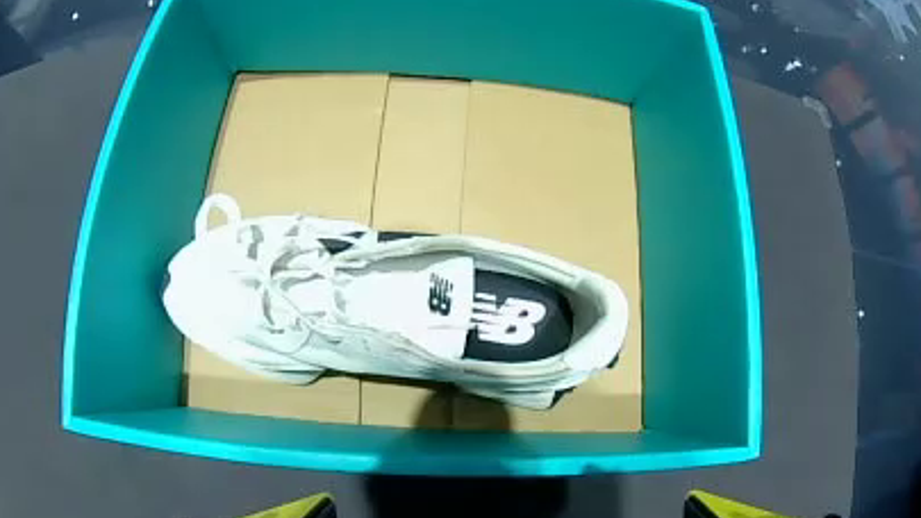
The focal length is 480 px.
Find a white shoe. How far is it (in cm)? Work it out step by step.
Position in the image: (390, 305)
Endpoints: (385, 376), (407, 235)
Span in pixels = √((407 − 385)² + (376 − 235)²) = 143 px
Actual span ≈ 7.5 cm
Distance from the camera = focal length × actual span / span in pixels = 480 × 7.5 / 143 = 25.2 cm
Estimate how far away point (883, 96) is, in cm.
50.0
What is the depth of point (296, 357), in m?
0.247
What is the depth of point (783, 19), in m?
0.472
